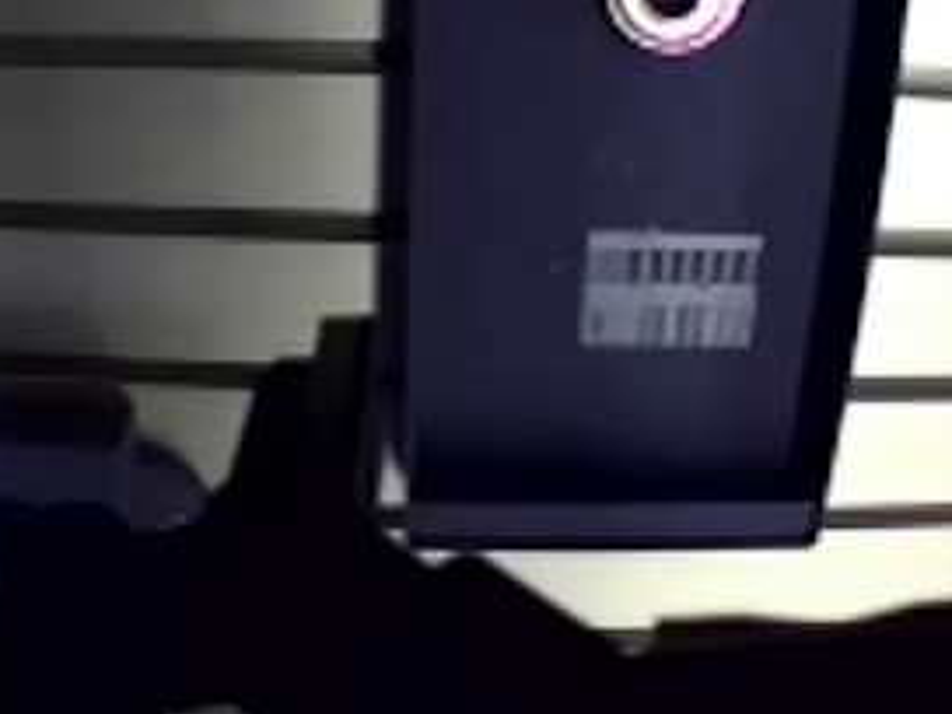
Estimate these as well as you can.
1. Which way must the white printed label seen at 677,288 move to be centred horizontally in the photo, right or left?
left
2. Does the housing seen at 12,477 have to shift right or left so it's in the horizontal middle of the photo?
right
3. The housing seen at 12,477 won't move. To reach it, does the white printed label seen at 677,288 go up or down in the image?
down
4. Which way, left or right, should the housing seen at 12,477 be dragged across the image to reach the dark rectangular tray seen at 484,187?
right
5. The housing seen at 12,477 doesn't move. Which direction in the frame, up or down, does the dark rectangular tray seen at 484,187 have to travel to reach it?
down
